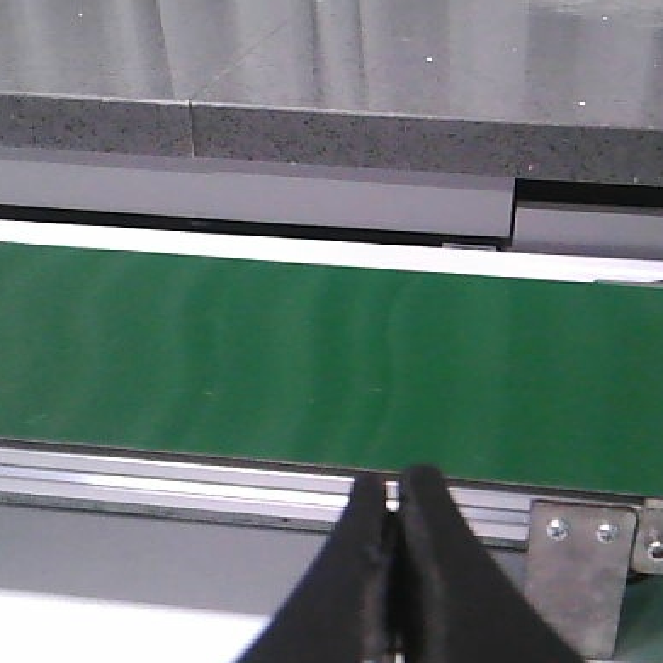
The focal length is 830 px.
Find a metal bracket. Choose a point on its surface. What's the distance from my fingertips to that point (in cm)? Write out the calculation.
Where the fingertips would meet: pixel (411, 536), depth ≈ 11.7 cm
Metal bracket: pixel (583, 572), depth ≈ 28.1 cm
Forward = object depth - fingertip depth = 28.1 - 11.7 = 16.4 cm
Right of the fingertips ≈ 6.2 cm
Down from the fingertips ≈ 5.7 cm
Total distance = √(forward² + right² + down²) = √(16.4² + 6.2² + 5.7²) = 18.4 cm
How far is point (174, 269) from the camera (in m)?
0.403
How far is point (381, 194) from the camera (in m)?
0.591
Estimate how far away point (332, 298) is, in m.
0.382
